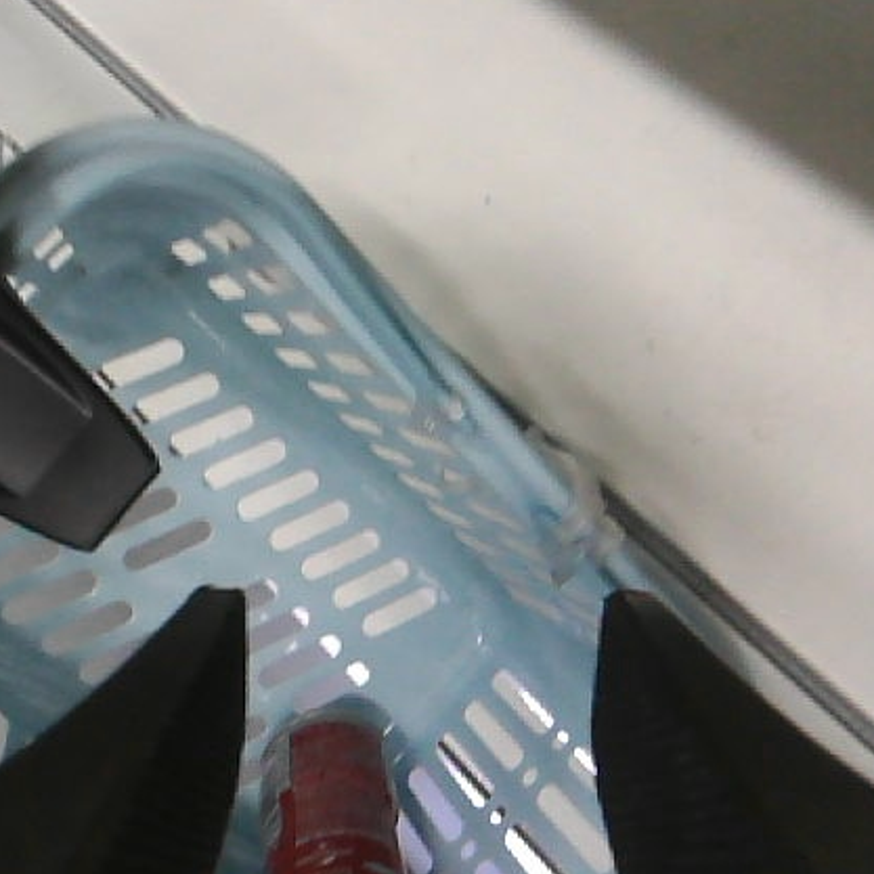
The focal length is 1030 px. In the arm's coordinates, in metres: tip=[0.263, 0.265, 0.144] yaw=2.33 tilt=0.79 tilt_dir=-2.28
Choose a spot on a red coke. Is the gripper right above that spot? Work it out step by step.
Red coke: at (334, 826)
Spot straight below the gripper: (484, 803)
Error right in the image ≈ -0.046 m
Error up in the image ≈ -0.010 m
Image right, in the arm's axes = (cos(yaw), sin(yaw)) = (cos(2.33), sin(2.33)) = (-0.688, 0.725)
Image up, in the arm's axes = (-sin(yaw), cos(yaw)) = (-0.725, -0.688)
Move = error right × image right + error up × image up = -0.046 × (-0.688, 0.725) + (-0.010) × (-0.725, -0.688) = (0.039, -0.026) m
Goal = tip + move = (0.263, 0.265) + (0.039, -0.026) = (0.302, 0.239) m
Distance to move = √(0.039² + (-0.026)²) = 0.047 m
Lined up (within 0.02 m)? 0.047 ≥ 0.02, so no
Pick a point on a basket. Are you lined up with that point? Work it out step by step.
Basket: at (281, 483)
Spot straight below the gripper: (484, 803)
Error right in the image ≈ -0.075 m
Error up in the image ≈ 0.113 m
Image right, in the arm's axes = (cos(yaw), sin(yaw)) = (cos(2.33), sin(2.33)) = (-0.688, 0.725)
Image up, in the arm's axes = (-sin(yaw), cos(yaw)) = (-0.725, -0.688)
Move = error right × image right + error up × image up = -0.075 × (-0.688, 0.725) + 0.113 × (-0.725, -0.688) = (-0.030, -0.132) m
Goal = tip + move = (0.263, 0.265) + (-0.030, -0.132) = (0.233, 0.133) m
Distance to move = √((-0.030)² + (-0.132)²) = 0.135 m
Lined up (within 0.02 m)? 0.135 ≥ 0.02, so no
